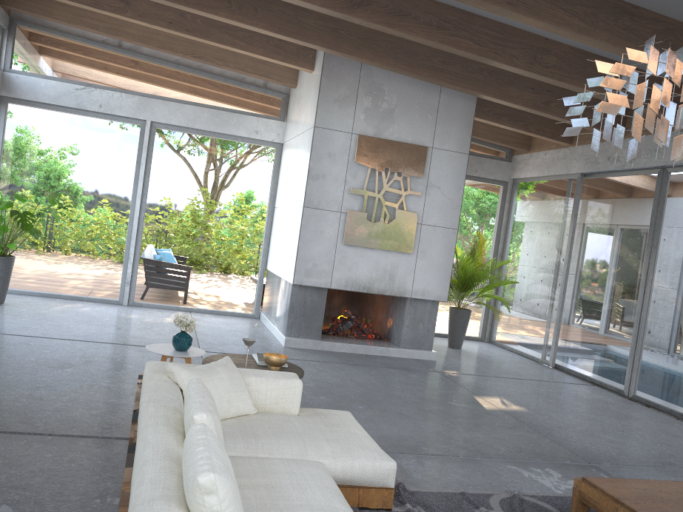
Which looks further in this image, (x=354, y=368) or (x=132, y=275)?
(x=132, y=275)

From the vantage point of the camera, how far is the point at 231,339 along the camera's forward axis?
7.91 m

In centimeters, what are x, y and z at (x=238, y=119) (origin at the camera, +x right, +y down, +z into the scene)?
(-152, -202, 967)

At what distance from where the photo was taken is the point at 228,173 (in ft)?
32.0

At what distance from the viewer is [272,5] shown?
703 centimetres

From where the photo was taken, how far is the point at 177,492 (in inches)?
85.8

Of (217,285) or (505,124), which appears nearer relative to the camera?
(505,124)

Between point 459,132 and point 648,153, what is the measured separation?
2.23 metres

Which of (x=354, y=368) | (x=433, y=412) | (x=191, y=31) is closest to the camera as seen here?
(x=433, y=412)

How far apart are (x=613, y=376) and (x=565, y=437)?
293cm

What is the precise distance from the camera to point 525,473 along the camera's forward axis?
4.53 meters

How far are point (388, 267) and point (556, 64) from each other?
304 cm

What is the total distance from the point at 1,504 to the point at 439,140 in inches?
257

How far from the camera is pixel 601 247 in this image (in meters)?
8.67

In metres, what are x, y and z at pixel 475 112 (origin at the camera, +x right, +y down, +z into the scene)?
(1.81, -1.93, 8.90)

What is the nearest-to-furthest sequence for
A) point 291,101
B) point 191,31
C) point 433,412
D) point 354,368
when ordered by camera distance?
point 433,412, point 354,368, point 191,31, point 291,101

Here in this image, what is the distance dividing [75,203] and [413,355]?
16.9 feet

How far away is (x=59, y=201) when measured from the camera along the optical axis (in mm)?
9156

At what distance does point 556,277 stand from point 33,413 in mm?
7275

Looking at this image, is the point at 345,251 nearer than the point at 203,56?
Yes

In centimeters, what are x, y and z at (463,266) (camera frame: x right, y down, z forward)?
(181, 16, 976)

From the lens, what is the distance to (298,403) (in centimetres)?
413

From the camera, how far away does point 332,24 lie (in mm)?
7213
